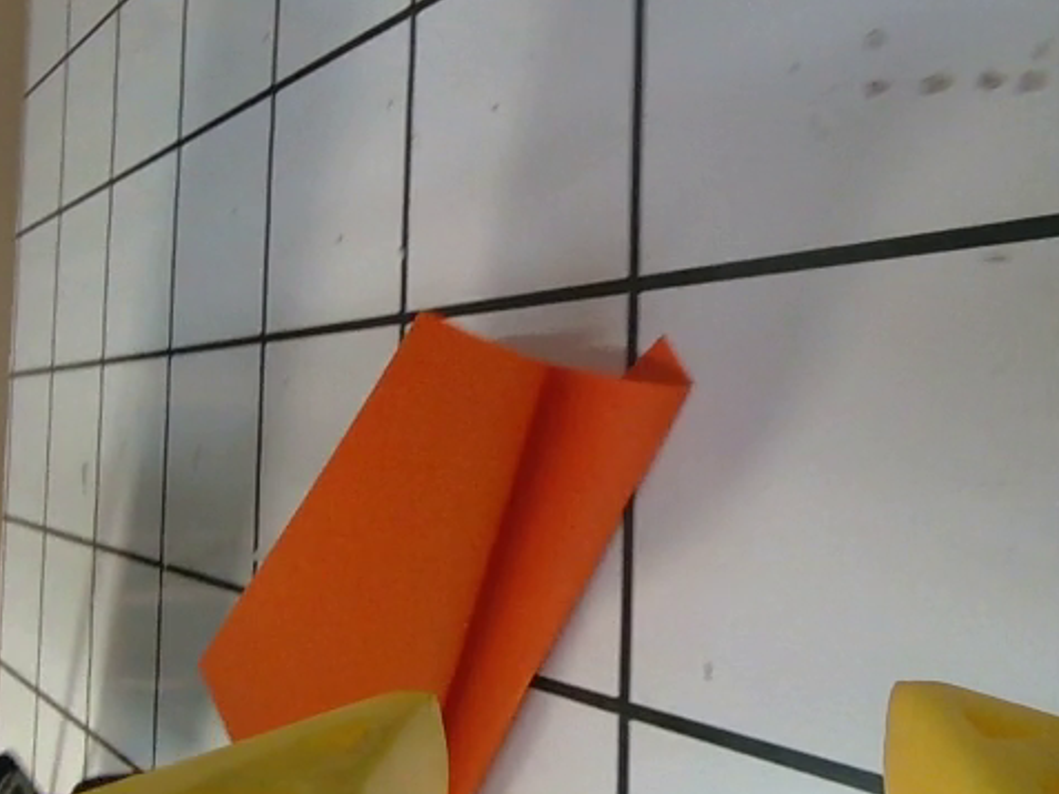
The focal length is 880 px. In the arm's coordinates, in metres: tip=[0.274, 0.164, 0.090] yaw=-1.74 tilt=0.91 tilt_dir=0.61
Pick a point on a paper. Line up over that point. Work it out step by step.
Paper: at (431, 566)
Where the gripper would land: (969, 649)
Gap right in the picture ≈ -0.107 m
Gap up in the picture ≈ 0.014 m
Picture right, in the arm's axes = (cos(yaw), sin(yaw)) = (cos(-1.74), sin(-1.74)) = (-0.168, -0.986)
Picture up, in the arm's axes = (-sin(yaw), cos(yaw)) = (0.986, -0.168)
Move = gap right × picture right + gap up × picture up = -0.107 × (-0.168, -0.986) + 0.014 × (0.986, -0.168) = (0.032, 0.103) m
New position = tip + move = (0.274, 0.164) + (0.032, 0.103) = (0.306, 0.267) m
Length of the move = √(0.032² + 0.103²) = 0.108 m
Lined up to begin with (within 0.02 m)? 0.108 ≥ 0.02, so no
